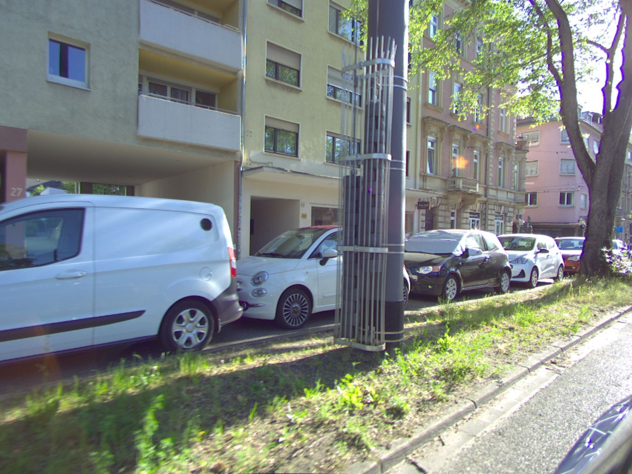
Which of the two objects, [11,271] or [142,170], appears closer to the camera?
[11,271]

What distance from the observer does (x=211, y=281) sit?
4.36 m

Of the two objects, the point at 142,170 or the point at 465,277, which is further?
the point at 142,170

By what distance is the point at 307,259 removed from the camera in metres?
5.79

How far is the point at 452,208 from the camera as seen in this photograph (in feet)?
79.8

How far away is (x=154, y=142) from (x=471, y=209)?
2055 centimetres

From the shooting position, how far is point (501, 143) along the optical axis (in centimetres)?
2810

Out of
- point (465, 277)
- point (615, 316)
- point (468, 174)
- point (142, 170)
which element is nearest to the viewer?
point (615, 316)

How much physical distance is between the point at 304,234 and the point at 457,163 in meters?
21.4

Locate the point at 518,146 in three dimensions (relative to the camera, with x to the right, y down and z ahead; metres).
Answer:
(14.90, -6.45, 30.23)

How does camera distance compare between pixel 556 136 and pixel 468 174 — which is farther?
pixel 556 136

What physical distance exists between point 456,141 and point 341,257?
22.6 m

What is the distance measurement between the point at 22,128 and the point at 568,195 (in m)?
45.6

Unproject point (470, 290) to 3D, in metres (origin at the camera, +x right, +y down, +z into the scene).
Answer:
(3.66, 1.24, 9.72)

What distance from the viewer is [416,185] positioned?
856 inches

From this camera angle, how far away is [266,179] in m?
14.9

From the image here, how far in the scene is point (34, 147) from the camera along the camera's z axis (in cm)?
1244

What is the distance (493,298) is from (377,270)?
4959mm

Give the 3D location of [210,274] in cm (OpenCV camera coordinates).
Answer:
(-120, 41, 438)

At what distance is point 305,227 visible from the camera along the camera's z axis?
6.67 meters

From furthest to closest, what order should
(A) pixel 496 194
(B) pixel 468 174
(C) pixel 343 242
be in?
(A) pixel 496 194, (B) pixel 468 174, (C) pixel 343 242

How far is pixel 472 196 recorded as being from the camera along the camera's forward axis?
25106 mm

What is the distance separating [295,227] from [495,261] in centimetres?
530
